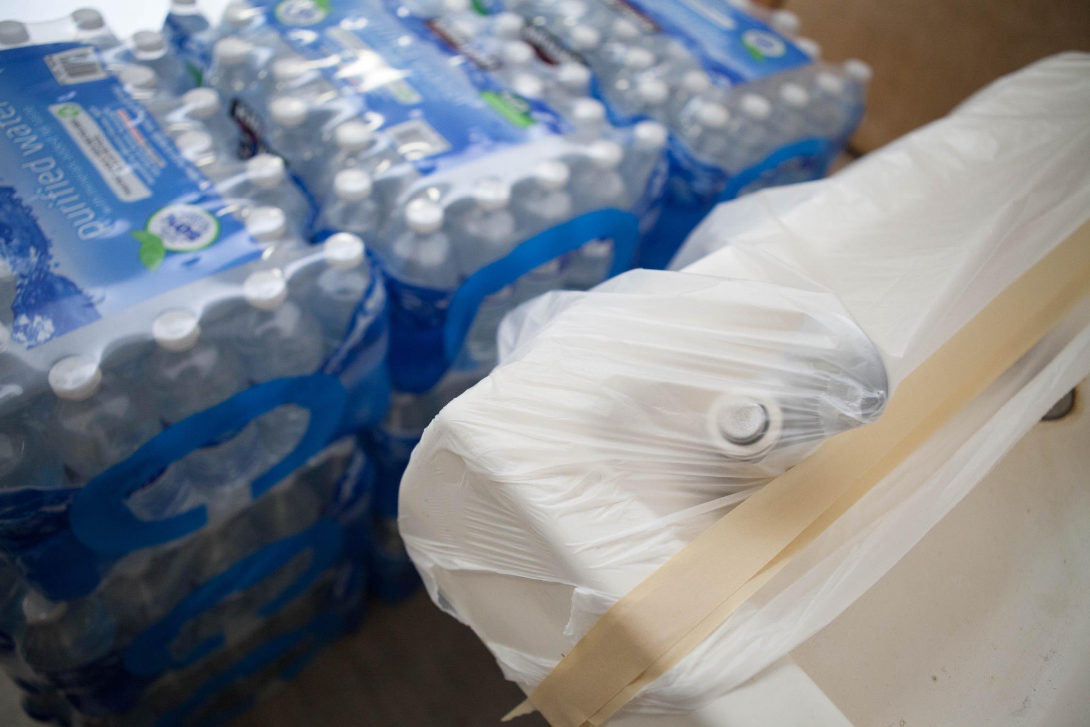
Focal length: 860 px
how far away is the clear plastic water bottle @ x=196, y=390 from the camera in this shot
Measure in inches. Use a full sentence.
The clear plastic water bottle @ x=196, y=390 has a depth from the camera of 22.9 inches.
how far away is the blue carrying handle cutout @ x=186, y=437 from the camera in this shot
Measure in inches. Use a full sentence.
The blue carrying handle cutout @ x=186, y=437 has a depth from the camera of 21.3 inches.
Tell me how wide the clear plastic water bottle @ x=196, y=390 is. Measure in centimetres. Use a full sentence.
The clear plastic water bottle @ x=196, y=390 is approximately 6.2 centimetres in width.
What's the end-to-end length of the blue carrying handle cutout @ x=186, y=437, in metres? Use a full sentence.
The physical length of the blue carrying handle cutout @ x=186, y=437 comes to roughly 0.195 metres.
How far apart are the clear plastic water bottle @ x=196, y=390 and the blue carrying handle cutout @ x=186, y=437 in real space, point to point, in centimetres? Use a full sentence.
distance from the clear plastic water bottle @ x=196, y=390 to the blue carrying handle cutout @ x=186, y=437 is roughly 5.1 centimetres
